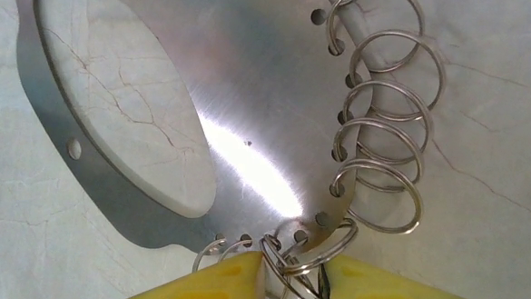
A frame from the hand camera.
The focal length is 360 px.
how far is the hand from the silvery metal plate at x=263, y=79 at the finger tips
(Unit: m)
That's about 0.052m.

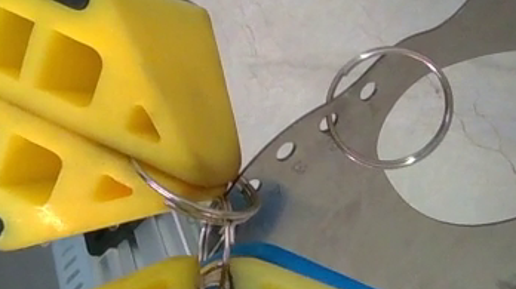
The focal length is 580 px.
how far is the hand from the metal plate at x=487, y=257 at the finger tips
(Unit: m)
That's about 0.186m.

